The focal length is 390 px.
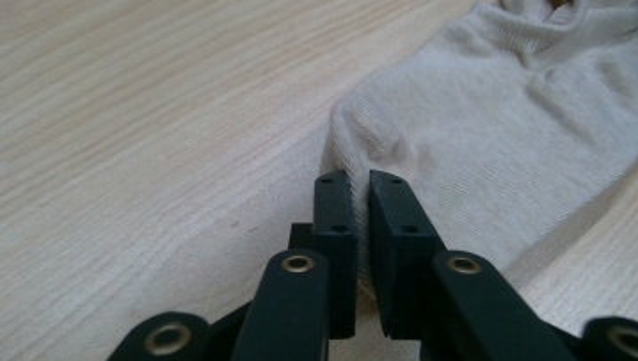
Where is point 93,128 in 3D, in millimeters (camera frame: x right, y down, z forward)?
(-84, -19, 142)

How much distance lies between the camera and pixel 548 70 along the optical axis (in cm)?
14.8

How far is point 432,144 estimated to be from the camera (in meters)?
0.120

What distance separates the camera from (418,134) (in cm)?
12.3

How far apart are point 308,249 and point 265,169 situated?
2.65 inches

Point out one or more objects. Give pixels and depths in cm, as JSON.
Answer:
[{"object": "sock", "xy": [512, 120], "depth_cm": 13.1}]

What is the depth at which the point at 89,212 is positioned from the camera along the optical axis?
0.419 feet

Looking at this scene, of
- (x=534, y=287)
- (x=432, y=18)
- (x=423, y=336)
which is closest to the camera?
(x=423, y=336)

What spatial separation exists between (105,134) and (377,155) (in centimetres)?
10.1

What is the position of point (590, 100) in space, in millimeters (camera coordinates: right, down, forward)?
(98, -29, 138)

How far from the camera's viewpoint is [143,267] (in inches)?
4.76

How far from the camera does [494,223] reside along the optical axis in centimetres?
10.3

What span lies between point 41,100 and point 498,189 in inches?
6.52

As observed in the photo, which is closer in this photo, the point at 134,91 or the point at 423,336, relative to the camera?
the point at 423,336

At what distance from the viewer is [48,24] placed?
164 mm

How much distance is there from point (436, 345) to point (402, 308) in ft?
0.033

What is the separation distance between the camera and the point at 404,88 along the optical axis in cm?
13.4

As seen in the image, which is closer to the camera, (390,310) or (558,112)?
(390,310)
